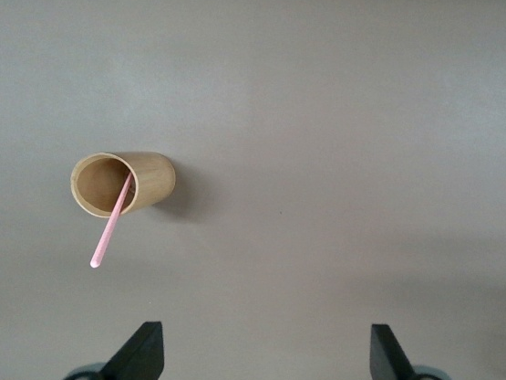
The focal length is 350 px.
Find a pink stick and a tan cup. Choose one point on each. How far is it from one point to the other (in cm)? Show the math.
Pink stick: pixel (100, 251), depth: about 36.4 cm
Tan cup: pixel (98, 176), depth: about 46.6 cm
Difference across the image: about 10.4 cm
Depth difference = 46.6 - 36.4 = 10.2 cm
Total distance = sqrt(difference across the image^2 + depth difference^2) = sqrt(10.4^2 + 10.2^2) = 14.6 cm
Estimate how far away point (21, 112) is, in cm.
53.6
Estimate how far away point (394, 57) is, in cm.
50.7
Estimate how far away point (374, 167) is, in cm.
53.2
